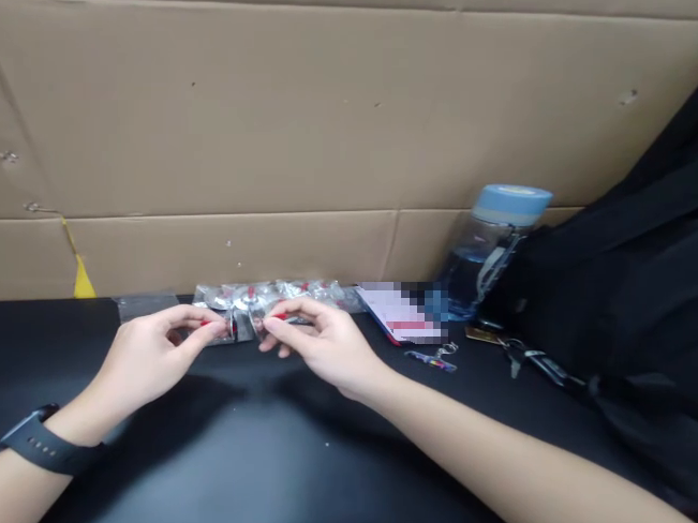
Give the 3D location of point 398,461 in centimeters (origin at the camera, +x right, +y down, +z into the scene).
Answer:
(4.3, 23.7, 30.8)

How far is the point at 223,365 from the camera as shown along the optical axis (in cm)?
37.0

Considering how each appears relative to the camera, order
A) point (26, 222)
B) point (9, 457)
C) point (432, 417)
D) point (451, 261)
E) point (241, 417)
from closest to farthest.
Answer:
point (9, 457)
point (432, 417)
point (241, 417)
point (26, 222)
point (451, 261)

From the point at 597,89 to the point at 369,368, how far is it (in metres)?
0.529

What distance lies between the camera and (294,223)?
18.95 inches

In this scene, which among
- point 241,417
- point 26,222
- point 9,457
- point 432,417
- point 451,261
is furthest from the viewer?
point 451,261

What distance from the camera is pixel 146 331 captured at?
0.243 m

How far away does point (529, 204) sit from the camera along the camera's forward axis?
0.449 metres

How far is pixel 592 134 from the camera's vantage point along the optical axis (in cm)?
53.5

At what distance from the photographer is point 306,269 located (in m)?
0.544

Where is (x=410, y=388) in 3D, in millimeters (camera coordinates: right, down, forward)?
(49, 140, 291)

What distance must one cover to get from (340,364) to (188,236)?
0.316 m

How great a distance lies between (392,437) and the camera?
33.1 centimetres

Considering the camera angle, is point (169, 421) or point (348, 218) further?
point (348, 218)

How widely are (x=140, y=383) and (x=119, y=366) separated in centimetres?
2.4

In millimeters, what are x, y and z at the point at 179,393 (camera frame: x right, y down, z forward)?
(-179, 188, 322)

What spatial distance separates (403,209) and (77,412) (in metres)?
0.494

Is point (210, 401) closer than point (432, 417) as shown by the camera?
No

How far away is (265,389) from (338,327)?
137 mm

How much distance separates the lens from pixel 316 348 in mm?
294

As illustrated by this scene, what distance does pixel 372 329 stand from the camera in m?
0.484

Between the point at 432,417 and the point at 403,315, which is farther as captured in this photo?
the point at 403,315

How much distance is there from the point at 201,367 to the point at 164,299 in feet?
0.567
